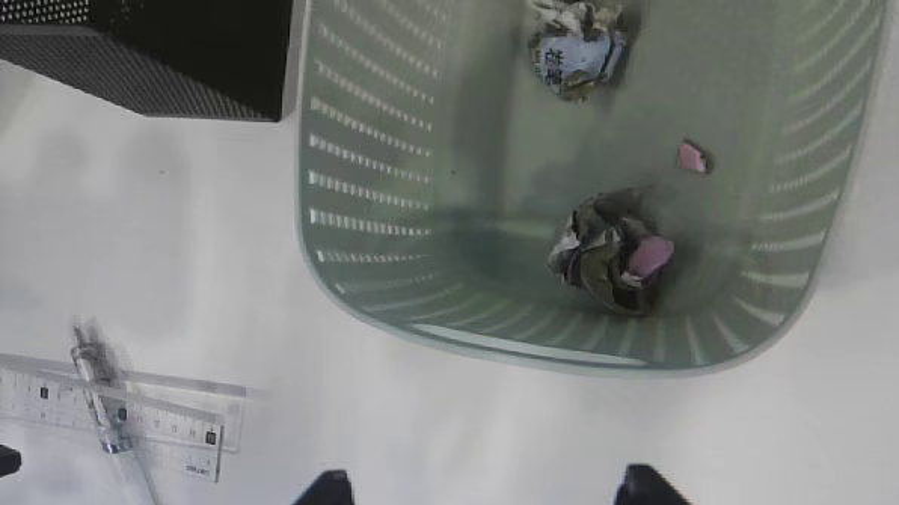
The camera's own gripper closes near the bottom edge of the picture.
1. In which direction and by how much should the end effector translate sideways to align with the ruler, in cm? Roughly is fine.
left 13
2. Where is the pen at pixel (92, 362) left-right relative to the gripper fingers, and how far, in cm? Roughly is fine.
left 18
3. How far forward until the jaws are level with the pen at pixel (92, 362), in cm? Roughly is fine.
22
4. how far is the hand from the green basket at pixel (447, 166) at the finger tips
Answer in cm. Roughly is fine.
20
